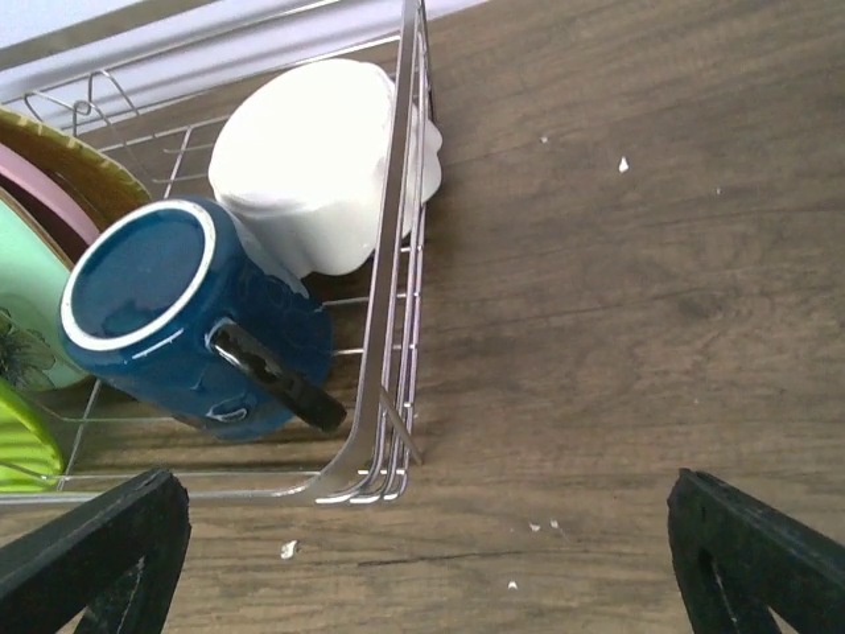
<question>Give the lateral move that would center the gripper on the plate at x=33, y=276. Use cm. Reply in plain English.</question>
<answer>20.1cm left, more or less.</answer>
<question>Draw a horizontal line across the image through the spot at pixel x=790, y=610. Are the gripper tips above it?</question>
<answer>Yes.</answer>
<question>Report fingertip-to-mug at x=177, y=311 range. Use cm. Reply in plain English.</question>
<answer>13.1cm, roughly.</answer>
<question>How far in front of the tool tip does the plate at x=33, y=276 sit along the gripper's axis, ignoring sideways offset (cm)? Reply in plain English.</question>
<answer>17.0cm more.</answer>
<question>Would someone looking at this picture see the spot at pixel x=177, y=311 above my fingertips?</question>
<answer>Yes.</answer>
